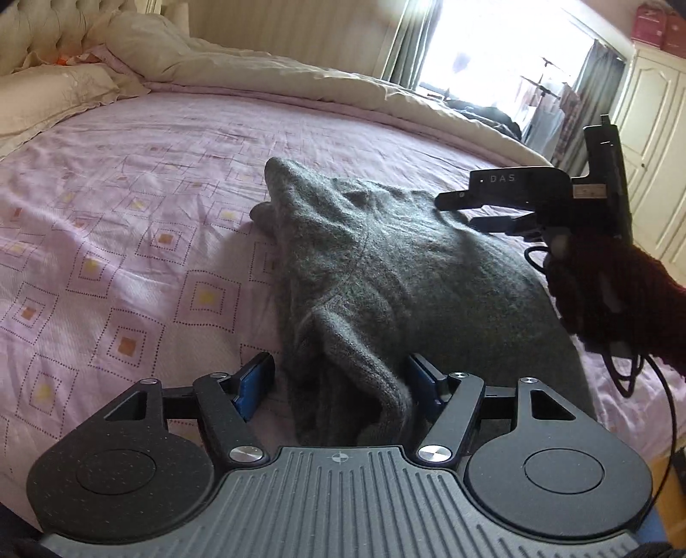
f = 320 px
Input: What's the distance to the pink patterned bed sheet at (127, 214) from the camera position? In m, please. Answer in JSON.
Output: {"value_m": 0.194}
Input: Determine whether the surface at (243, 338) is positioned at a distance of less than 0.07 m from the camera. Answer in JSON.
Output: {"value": false}
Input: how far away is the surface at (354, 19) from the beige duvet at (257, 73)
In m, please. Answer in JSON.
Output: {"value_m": 1.576}
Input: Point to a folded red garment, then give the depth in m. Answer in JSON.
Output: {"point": null, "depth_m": null}
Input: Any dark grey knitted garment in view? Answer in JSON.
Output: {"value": true}
